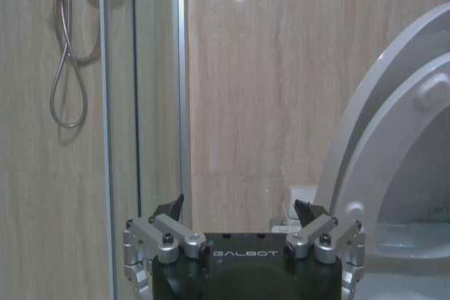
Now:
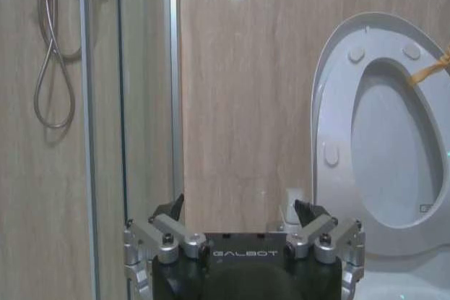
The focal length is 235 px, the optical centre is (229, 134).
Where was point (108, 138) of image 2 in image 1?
[124, 136]
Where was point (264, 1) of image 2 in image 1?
[268, 6]
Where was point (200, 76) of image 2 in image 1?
[206, 78]
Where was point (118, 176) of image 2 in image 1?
[133, 171]
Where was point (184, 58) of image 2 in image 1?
[191, 61]
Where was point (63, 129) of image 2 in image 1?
[76, 128]
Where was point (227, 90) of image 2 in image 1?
[233, 92]
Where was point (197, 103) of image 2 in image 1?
[204, 104]
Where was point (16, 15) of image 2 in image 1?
[33, 21]
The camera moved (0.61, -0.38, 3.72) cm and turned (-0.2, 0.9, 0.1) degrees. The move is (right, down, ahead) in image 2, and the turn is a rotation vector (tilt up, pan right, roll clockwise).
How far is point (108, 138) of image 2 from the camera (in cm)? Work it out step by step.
Same point in image 1: (124, 136)
Lens distortion: small
Without the rotation = (124, 136) rotated by (0.2, -0.9, -0.1) degrees = (120, 135)
Disparity in x = 120 - 108 = 12 px
Pixels from centre = 120 - 229 = -109 px
Depth = (focal length * move right - pixels from centre * move ahead) / disparity = (235 * 0.61 - (-109) * 3.72) / 12 = (143.35 - (-405.48)) / 12 = 548.83 / 12 = 45.7 cm
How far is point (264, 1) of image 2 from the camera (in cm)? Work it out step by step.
Same point in image 1: (268, 6)
Lens distortion: small, but non-square pixels can throw off triangulation
Estimated depth: about 85.6 cm
